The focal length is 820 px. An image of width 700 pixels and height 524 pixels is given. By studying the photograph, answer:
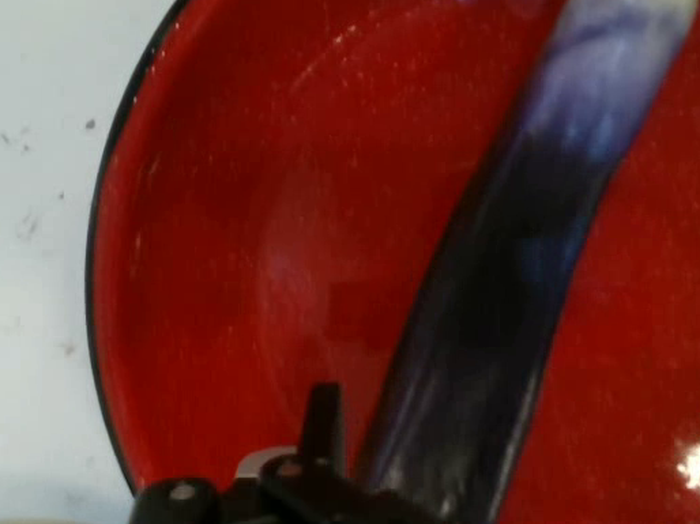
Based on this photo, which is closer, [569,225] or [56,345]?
[569,225]

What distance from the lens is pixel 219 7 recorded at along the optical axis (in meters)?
0.21

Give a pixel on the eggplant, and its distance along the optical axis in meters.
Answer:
(545, 204), 0.206 meters

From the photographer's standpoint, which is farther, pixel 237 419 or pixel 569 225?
pixel 237 419

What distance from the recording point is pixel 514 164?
20.7 cm

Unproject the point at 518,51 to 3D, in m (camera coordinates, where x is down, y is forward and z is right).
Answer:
(-0.059, 0.229, 0.047)

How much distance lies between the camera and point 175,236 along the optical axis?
0.752 feet

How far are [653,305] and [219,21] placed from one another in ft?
0.47

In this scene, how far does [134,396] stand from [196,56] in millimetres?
90

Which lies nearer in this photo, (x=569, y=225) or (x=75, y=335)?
(x=569, y=225)

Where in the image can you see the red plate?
[275, 204]

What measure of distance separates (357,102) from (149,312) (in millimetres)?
82

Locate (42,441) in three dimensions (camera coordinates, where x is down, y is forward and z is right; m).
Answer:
(0.055, 0.256, -0.093)

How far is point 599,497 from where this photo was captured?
0.795ft

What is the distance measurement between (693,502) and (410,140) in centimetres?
13.4

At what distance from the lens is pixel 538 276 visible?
0.685ft

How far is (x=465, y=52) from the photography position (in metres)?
0.23

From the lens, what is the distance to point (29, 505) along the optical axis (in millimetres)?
259

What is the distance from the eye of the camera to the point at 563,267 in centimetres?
20.9
